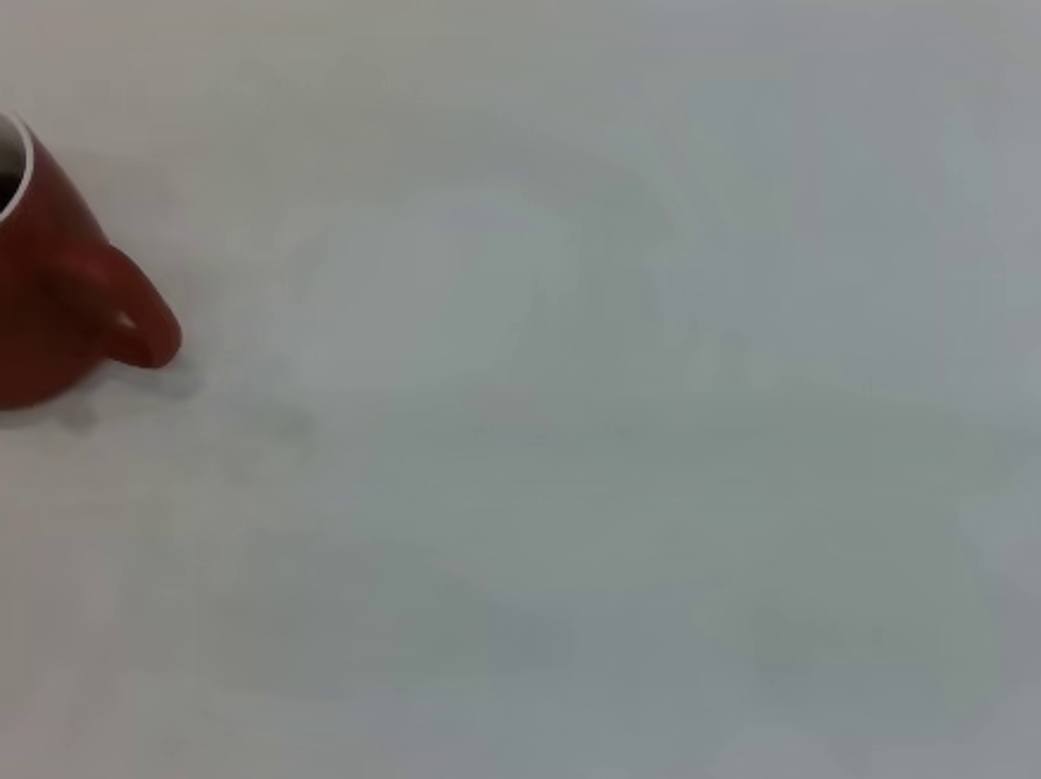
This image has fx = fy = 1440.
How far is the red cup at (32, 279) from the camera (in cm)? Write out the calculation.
Actual size ≈ 10.5 cm
Edges: (32, 131), (32, 404)
Size in pixels = 404 − 131 = 273 px
Depth = focal length × actual size ÷ size in pixels = 1440 × 10.5 ÷ 273 = 55.4 cm
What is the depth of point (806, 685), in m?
0.504
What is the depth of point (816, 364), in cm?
56.9
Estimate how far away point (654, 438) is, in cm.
55.1
